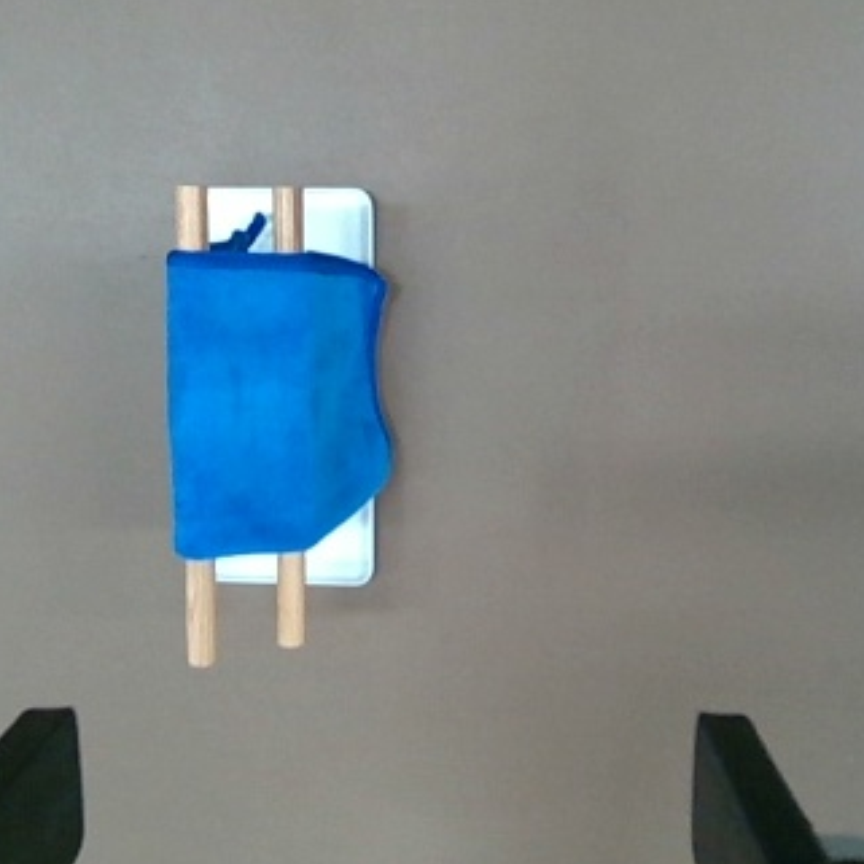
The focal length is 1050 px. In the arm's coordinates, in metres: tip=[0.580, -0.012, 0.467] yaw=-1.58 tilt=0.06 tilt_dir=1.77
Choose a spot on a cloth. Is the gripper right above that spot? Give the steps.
Cloth: at (278, 440)
Where the gripper would land: (480, 407)
Error right in the image ≈ -0.098 m
Error up in the image ≈ -0.002 m
Image right, in the arm's axes = (cos(yaw), sin(yaw)) = (cos(-1.58), sin(-1.58)) = (-0.009, -1.000)
Image up, in the arm's axes = (-sin(yaw), cos(yaw)) = (1.000, -0.009)
Move = error right × image right + error up × image up = -0.098 × (-0.009, -1.000) + (-0.002) × (1.000, -0.009) = (-0.001, 0.098) m
Goal = tip + move = (0.580, -0.012) + (-0.001, 0.098) = (0.579, 0.086) m
Distance to move = √((-0.001)² + 0.098²) = 0.098 m
Lined up (within 0.02 m)? 0.098 ≥ 0.02, so no
